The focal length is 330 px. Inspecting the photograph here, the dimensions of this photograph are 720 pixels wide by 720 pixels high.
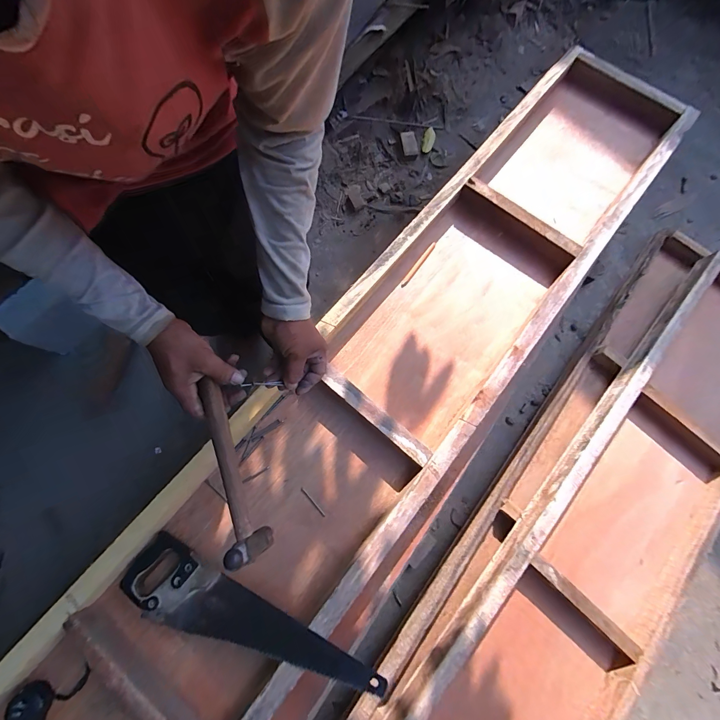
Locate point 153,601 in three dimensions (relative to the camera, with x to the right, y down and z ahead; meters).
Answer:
(-0.373, 0.436, 0.600)

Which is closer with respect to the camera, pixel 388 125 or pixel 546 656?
pixel 546 656

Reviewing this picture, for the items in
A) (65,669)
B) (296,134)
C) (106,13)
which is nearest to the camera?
(106,13)

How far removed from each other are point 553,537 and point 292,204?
100.6 centimetres

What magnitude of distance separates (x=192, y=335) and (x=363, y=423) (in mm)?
421

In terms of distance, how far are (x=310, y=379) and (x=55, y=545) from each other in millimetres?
1060

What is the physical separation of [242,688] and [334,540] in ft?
0.94

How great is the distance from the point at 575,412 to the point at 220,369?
3.674 feet

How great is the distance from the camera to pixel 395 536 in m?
0.62

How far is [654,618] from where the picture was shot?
2.768 feet

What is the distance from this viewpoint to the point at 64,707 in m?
0.57

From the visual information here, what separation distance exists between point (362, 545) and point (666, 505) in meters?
0.93

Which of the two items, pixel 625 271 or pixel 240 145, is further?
pixel 625 271

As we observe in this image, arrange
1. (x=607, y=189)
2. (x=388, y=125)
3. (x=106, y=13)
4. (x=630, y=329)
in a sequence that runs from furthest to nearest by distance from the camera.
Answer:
(x=388, y=125) > (x=630, y=329) > (x=607, y=189) > (x=106, y=13)

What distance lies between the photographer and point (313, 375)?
0.52 m

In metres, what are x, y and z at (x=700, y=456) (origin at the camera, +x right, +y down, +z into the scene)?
(1.004, 0.285, 0.979)

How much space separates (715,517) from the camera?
0.92m

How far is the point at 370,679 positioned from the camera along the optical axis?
55.1cm

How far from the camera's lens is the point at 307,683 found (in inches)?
26.61

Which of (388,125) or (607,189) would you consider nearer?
(607,189)

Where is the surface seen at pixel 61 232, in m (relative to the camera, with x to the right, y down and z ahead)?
(-0.320, -0.137, 0.355)

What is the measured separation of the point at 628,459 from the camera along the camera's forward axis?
997mm

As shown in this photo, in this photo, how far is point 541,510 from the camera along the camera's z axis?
0.89 meters
